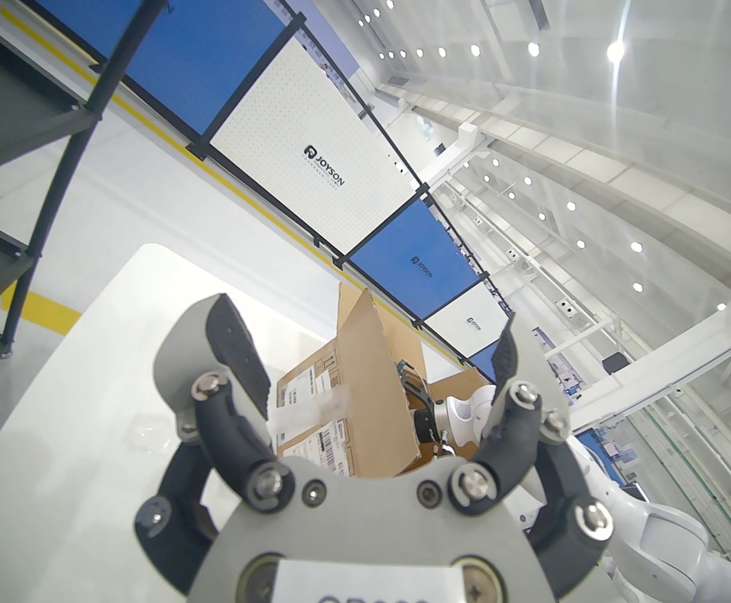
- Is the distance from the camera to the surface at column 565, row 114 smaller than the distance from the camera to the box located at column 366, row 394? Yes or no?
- No.
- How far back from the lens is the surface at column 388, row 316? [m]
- 0.632 meters.
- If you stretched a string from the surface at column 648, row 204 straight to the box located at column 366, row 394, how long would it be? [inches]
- 287.3 inches.
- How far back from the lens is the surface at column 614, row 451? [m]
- 6.300 meters.
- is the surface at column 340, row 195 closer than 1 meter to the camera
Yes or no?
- No.
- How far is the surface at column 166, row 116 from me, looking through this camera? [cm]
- 185.5 centimeters.
